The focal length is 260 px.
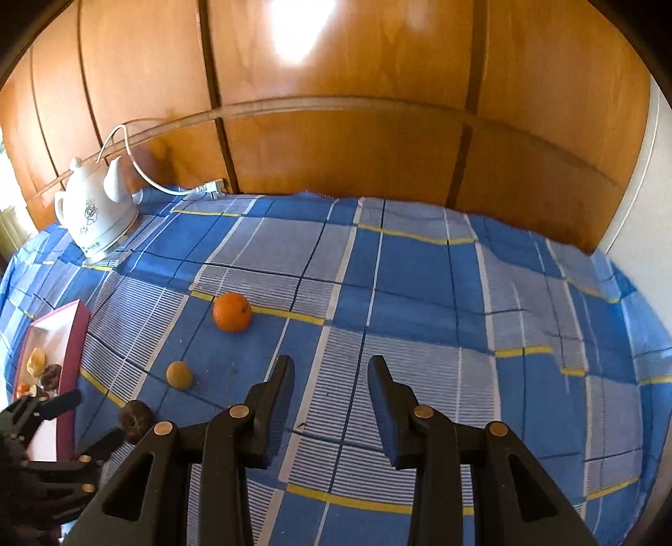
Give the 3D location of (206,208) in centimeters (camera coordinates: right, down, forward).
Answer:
(-21.3, -14.6, 39.3)

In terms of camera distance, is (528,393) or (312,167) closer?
(528,393)

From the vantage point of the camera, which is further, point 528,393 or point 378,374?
point 528,393

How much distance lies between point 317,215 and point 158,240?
25.9 cm

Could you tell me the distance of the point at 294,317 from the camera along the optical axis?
25.5 cm

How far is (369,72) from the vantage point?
24.6cm

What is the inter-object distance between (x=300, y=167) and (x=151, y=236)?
27.7cm

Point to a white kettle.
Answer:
[97, 209]

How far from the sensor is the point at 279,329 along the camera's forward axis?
0.247 m

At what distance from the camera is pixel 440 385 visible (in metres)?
0.205

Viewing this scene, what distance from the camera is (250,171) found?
0.403 m

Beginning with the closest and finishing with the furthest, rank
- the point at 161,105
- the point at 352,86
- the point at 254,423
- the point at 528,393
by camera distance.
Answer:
the point at 254,423, the point at 528,393, the point at 352,86, the point at 161,105

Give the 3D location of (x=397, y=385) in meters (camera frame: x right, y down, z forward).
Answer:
(0.026, 0.036, 0.095)

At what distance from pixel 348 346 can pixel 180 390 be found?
0.554ft

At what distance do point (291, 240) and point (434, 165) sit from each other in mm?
243

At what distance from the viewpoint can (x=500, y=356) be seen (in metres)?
0.215

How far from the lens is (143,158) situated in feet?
1.280

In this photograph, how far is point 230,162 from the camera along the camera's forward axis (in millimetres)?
400
